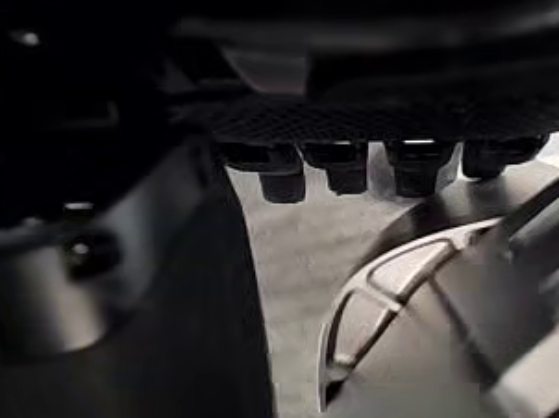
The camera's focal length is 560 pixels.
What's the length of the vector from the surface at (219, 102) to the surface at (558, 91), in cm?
3.7
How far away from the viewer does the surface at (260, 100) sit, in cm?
6.4
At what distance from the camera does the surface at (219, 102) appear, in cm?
6.6
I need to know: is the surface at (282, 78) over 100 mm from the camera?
no
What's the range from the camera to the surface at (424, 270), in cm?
16.8
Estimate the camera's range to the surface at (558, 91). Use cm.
6.0
